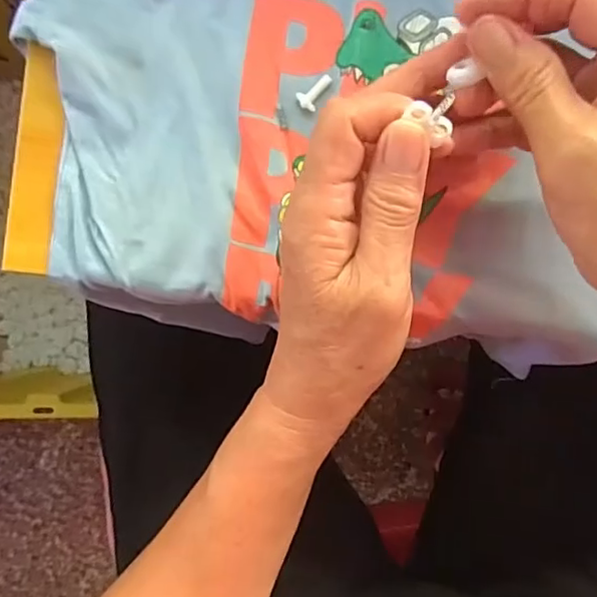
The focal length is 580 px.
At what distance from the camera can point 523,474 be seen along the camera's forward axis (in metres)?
0.40

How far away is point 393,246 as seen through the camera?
0.714 ft

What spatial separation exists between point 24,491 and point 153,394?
57.6 cm

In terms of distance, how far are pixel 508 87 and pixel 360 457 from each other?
2.163ft

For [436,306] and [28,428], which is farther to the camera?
[28,428]

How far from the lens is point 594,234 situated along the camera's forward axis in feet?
0.66

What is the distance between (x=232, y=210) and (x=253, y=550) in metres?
0.16

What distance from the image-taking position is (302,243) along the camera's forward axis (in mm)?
224

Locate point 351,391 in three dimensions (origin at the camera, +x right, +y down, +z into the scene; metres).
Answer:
(0.022, 0.038, 0.234)

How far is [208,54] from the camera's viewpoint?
0.30 m

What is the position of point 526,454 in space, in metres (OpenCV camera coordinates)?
(0.165, 0.113, 0.401)

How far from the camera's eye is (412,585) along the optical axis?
395 mm

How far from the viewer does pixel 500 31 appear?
21.4cm

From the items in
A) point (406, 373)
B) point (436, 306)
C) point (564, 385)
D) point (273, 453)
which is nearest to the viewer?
point (273, 453)

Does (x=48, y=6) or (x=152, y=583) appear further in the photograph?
(x=48, y=6)

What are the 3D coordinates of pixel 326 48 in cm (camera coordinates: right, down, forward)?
(1.5, -12.4, 29.6)

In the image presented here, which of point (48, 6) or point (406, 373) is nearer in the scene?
point (48, 6)

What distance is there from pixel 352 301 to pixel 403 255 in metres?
0.03

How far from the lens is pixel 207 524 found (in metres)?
0.26

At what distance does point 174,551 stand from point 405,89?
0.736 ft

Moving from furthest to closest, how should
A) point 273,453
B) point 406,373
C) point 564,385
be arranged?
point 406,373
point 564,385
point 273,453

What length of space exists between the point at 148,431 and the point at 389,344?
0.22 metres

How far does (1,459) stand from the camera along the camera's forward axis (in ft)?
2.81
